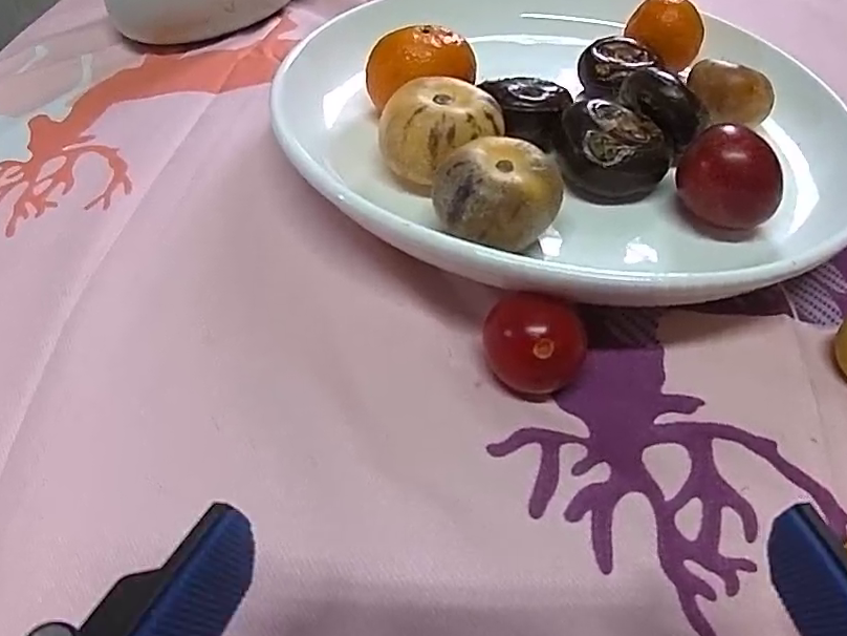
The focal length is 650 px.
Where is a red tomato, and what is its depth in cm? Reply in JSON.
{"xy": [535, 337], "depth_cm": 17.4}
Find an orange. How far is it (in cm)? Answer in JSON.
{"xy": [412, 53], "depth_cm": 24.1}
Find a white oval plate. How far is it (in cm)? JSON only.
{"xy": [645, 252], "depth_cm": 22.1}
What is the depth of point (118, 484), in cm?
15.3
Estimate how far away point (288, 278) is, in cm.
20.8
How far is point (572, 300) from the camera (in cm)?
18.5
